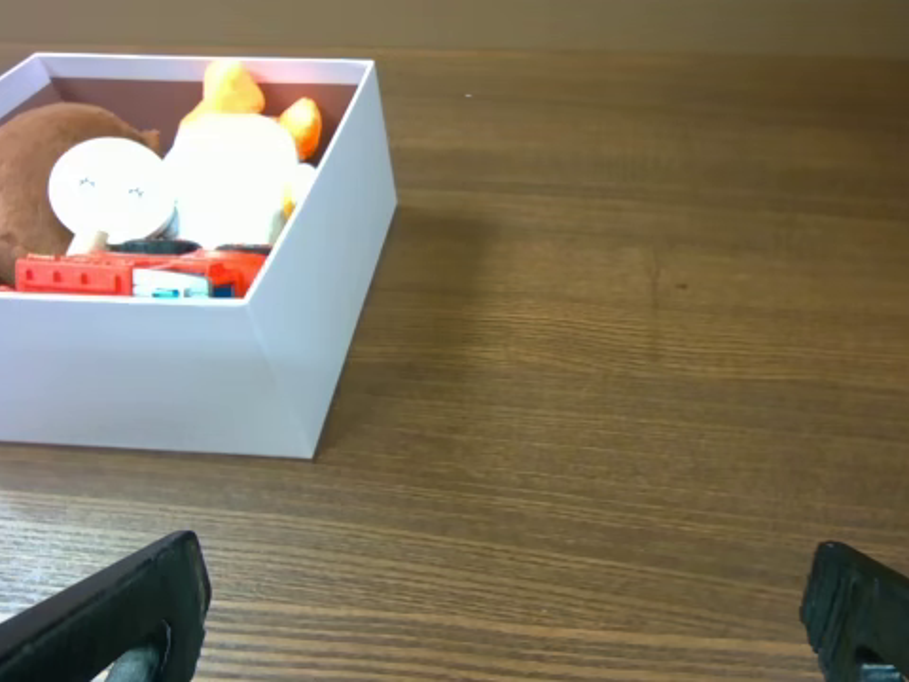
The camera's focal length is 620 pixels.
| the plush toy at (2, 226) fingertip range | 29.5 centimeters. |
